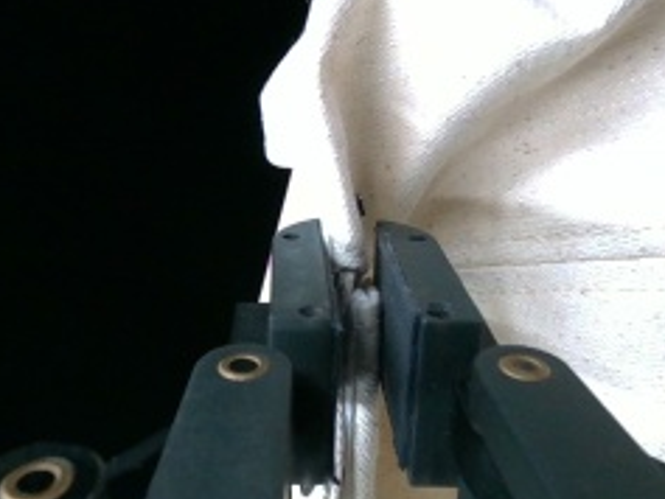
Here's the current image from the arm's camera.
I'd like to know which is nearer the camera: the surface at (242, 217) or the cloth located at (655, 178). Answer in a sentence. Between the surface at (242, 217) and the cloth located at (655, 178), the one more in the foreground is the cloth located at (655, 178).
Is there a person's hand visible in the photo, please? No, there isn't.
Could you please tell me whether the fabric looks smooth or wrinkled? The fabric looks wrinkled, with several loose folds.
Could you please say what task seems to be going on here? The gripper seems to be grasping a piece of pale cloth, perhaps to move or fold it.
